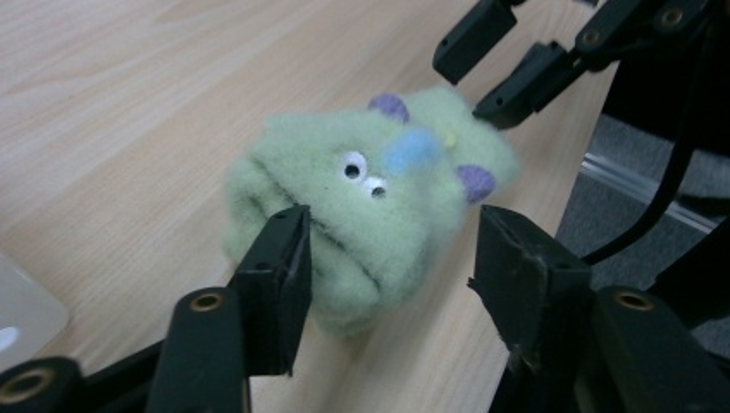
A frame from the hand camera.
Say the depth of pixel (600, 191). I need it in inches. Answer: 41
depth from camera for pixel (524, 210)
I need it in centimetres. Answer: 18
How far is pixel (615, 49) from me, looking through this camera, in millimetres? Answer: 133
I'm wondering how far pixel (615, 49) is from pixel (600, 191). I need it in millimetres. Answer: 1069
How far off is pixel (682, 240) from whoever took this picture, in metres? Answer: 1.00
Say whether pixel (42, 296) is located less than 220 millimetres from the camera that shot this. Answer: yes
